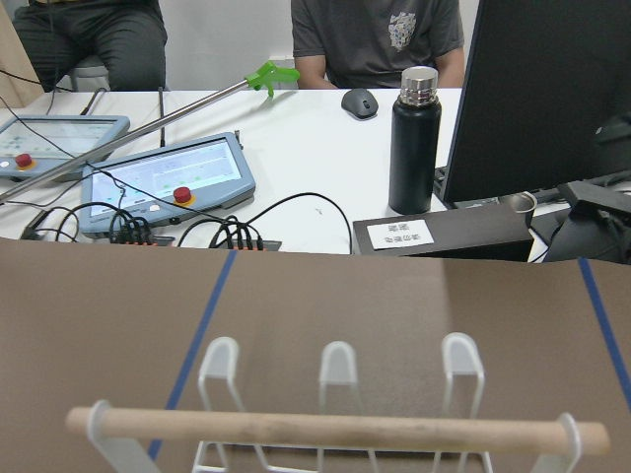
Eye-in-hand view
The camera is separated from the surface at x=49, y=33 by 55.6in.
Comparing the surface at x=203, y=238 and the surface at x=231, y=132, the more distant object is the surface at x=231, y=132.
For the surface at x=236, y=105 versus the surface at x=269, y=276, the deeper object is the surface at x=236, y=105.
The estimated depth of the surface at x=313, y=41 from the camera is 50.5in.
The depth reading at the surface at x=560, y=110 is 19.1in.
